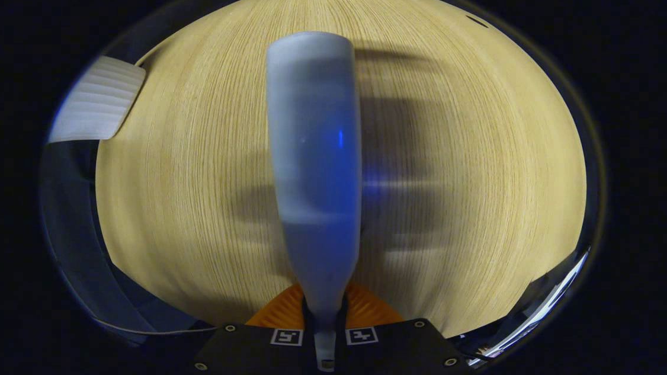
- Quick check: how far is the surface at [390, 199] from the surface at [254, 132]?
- Around 4.3 inches
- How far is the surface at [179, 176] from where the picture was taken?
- Around 5.3 inches
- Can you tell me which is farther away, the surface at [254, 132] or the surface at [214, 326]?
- The surface at [214, 326]
